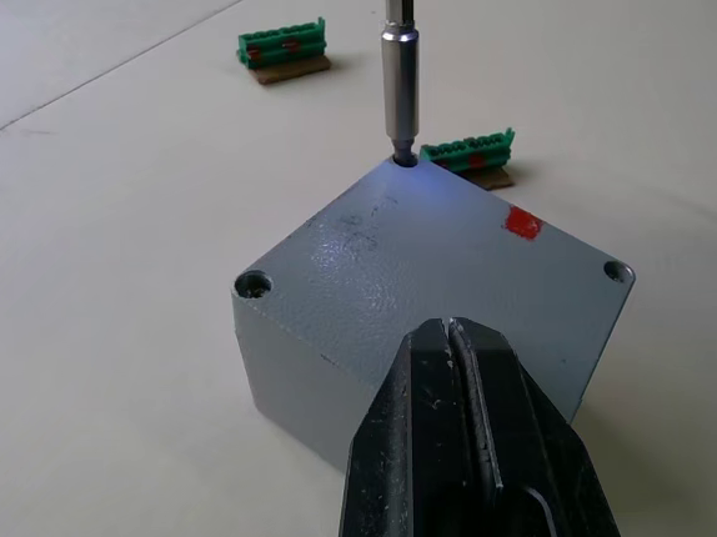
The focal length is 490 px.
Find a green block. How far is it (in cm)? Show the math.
Position in the image: (489, 150)
Edges: (466, 139), (472, 168)
Apparent size = sqrt((472 - 466)^2 + (168 - 139)^2) = 30 px
Actual size ≈ 1.3 cm
Distance = focal length * actual size / apparent size = 490 * 1.3 / 30 = 21.2 cm
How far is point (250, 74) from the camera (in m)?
0.25
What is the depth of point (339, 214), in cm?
12.4
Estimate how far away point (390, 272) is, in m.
0.12
